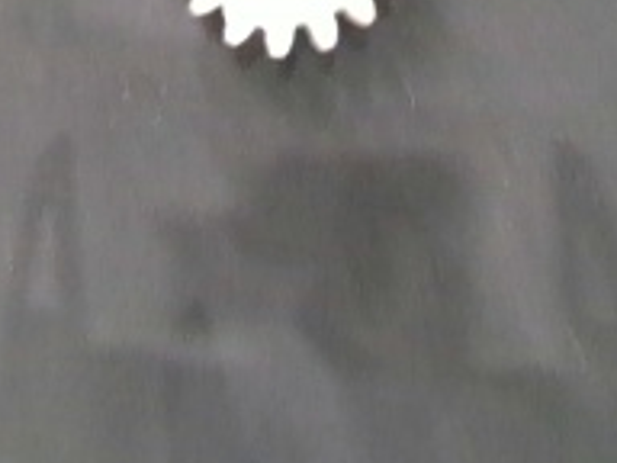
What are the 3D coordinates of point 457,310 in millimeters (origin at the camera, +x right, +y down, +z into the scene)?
(30, 15, 218)

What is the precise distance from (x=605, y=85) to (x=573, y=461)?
0.250ft

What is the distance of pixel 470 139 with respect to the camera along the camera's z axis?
216 millimetres

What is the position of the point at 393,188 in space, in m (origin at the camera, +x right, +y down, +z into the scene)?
(0.017, -0.009, 0.215)

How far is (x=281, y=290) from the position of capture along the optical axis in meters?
0.215

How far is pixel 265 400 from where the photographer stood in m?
0.216

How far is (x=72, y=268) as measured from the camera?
21.2cm

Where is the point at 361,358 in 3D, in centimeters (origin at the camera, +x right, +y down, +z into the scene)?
(1.0, 2.5, 21.7)

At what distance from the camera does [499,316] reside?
218 mm

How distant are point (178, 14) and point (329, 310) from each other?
6.8cm

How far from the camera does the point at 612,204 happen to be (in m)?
0.218

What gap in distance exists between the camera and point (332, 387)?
21.7 cm

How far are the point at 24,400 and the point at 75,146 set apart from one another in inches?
2.07

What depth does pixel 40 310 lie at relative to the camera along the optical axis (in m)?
0.212

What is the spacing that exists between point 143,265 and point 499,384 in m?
0.076

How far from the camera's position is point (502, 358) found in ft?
0.718
